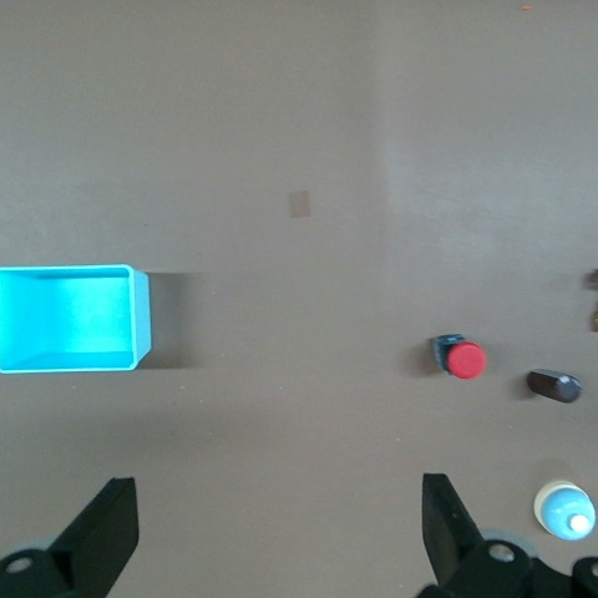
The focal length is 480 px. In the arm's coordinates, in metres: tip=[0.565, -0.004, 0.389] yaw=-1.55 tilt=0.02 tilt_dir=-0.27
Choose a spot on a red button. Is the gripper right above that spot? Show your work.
Red button: at (465, 358)
Spot straight below the gripper: (303, 333)
Offset right in the image ≈ 0.166 m
Offset up in the image ≈ -0.019 m
Image right, in the arm's axes = (cos(yaw), sin(yaw)) = (cos(-1.55), sin(-1.55)) = (0.021, -1.000)
Image up, in the arm's axes = (-sin(yaw), cos(yaw)) = (1.000, 0.021)
Move = offset right · image right + offset up · image up = 0.166 · (0.021, -1.000) + (-0.019) · (1.000, 0.021) = (-0.016, -0.166) m
New position = tip + move = (0.565, -0.004) + (-0.016, -0.166) = (0.549, -0.170) m
Distance to move = √((-0.016)² + (-0.166)²) = 0.167 m
Lined up (within 0.02 m)? 0.167 ≥ 0.02, so no
